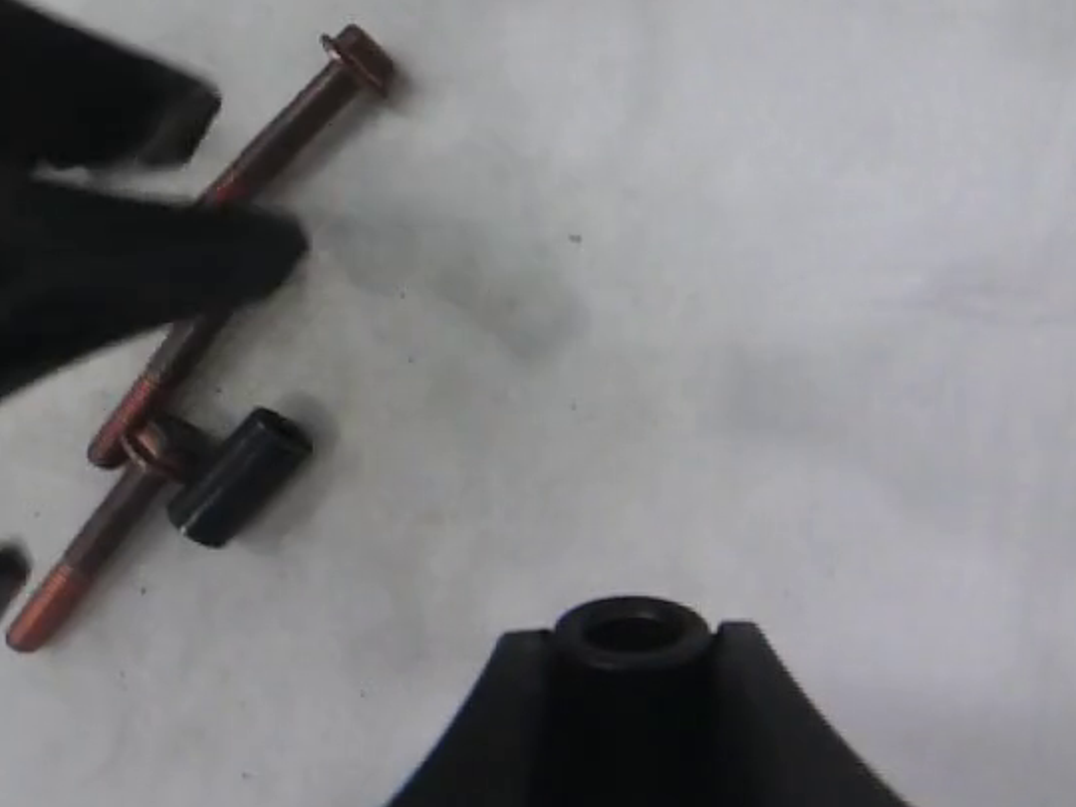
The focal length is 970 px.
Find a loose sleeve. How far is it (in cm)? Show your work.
Location: (240, 475)
Opposite edges: (216, 456), (266, 504)
Apparent size = √((266 − 216)² + (504 − 456)²) = 69 px
True size ≈ 1.7 cm
Depth = focal length × true size ÷ apparent size = 970 × 1.7 ÷ 69 = 23.9 cm
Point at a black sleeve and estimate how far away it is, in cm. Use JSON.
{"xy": [634, 764], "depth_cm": 10.7}
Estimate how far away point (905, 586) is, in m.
0.234
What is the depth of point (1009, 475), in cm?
23.1
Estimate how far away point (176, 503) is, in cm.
24.5
